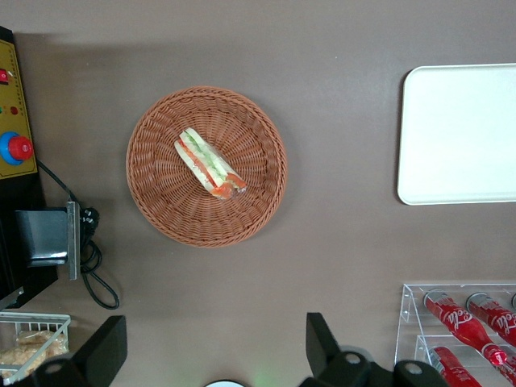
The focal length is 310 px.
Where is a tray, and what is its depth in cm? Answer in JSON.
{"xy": [457, 144], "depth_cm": 60.8}
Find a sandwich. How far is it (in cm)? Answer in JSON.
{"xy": [208, 165], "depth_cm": 50.2}
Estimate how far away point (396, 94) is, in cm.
59.3
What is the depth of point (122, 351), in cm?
13.8
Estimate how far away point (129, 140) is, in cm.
55.9
